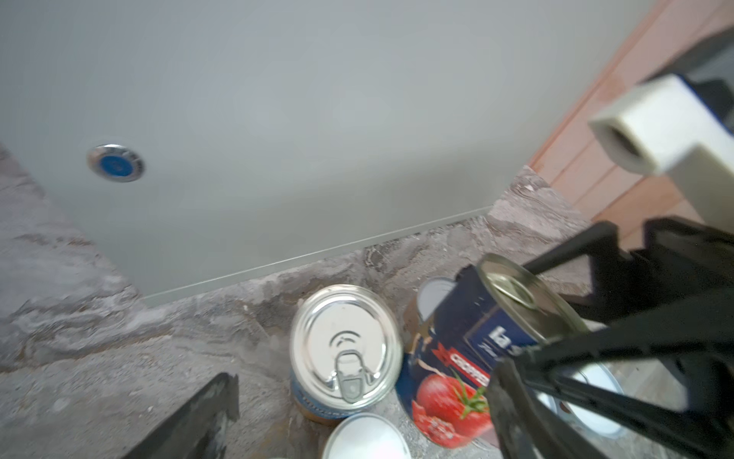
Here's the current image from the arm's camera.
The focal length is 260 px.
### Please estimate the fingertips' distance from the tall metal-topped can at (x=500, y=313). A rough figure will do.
The gap is 8 cm.

